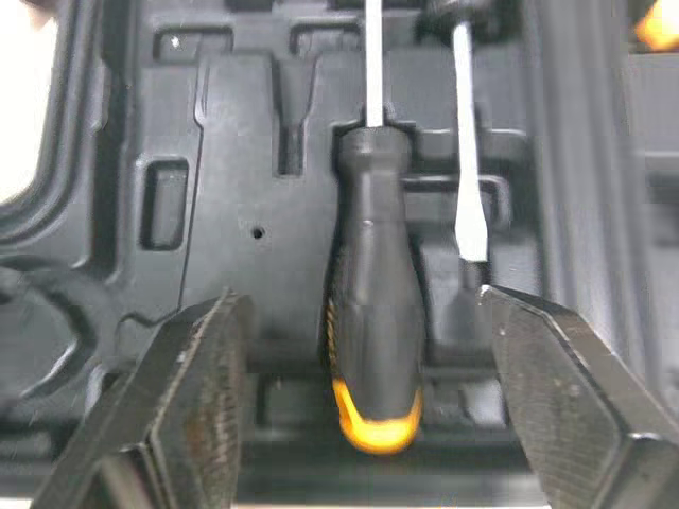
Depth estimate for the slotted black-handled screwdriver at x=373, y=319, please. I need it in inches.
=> 4.2 in.
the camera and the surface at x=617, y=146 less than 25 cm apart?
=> yes
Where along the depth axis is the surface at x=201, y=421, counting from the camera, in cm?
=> The camera is 6.5 cm from the surface at x=201, y=421.
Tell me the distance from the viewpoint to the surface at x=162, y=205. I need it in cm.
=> About 13.5 cm.
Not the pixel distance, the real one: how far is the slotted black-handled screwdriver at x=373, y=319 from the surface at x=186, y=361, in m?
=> Somewhere around 0.053 m.
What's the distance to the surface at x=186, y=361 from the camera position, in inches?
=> Estimated at 2.5 in.
